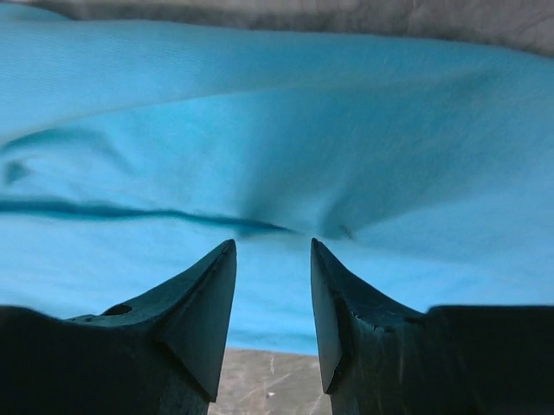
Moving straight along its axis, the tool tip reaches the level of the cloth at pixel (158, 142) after 2.1 centimeters.
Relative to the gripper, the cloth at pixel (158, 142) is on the left.
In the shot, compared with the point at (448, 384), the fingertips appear higher.
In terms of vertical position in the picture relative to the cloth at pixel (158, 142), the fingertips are further down.
